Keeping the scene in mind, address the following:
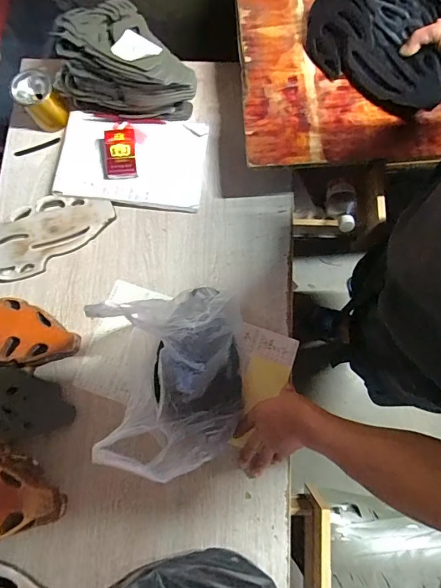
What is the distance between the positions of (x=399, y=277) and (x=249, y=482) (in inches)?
16.86

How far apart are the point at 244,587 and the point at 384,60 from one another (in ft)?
2.629

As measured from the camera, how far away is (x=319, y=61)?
66.4 cm

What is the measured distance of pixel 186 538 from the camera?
66.1cm

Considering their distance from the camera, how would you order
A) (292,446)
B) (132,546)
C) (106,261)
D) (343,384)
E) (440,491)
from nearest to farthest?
(440,491) → (292,446) → (132,546) → (106,261) → (343,384)

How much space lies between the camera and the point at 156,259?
77.0cm

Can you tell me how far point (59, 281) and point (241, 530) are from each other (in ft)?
1.741

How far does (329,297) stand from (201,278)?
847 mm

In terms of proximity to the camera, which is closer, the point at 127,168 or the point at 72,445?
the point at 72,445

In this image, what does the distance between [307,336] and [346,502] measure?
507 millimetres

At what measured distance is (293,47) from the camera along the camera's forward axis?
68.2cm

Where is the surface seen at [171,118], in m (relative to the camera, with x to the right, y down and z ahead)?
(-0.098, -0.354, 0.820)

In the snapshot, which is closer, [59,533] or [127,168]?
[59,533]

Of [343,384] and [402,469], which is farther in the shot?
[343,384]

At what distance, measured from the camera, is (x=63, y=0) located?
1.569 metres

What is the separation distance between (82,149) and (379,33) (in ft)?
1.866

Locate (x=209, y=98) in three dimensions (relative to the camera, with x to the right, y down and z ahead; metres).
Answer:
(-0.022, -0.400, 0.833)

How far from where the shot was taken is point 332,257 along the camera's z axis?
1.499 meters

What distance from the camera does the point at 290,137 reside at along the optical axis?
2.139ft

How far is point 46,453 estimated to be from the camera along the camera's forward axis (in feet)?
2.289

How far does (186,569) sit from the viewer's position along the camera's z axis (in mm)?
592

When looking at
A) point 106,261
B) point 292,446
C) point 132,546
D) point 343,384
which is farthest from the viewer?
point 343,384

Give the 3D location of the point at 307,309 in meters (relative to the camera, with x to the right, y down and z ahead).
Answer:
(0.304, 0.054, 1.428)
